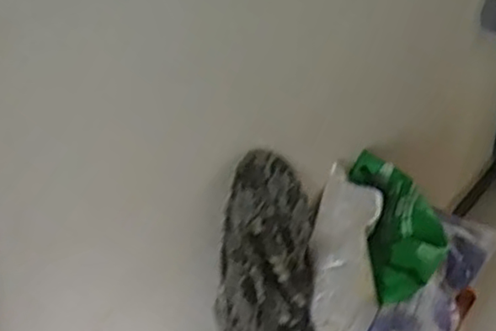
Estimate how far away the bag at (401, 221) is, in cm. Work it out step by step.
Opposite edges: (365, 149), (402, 301)
True span ≈ 32.1 cm
Span in the image = √((402 - 365)² + (301 - 149)²) = 156 px
Focal length ≈ 680 px
Distance from the camera = focal length × true span / span in the image = 680 × 32.1 / 156 = 139.9 cm
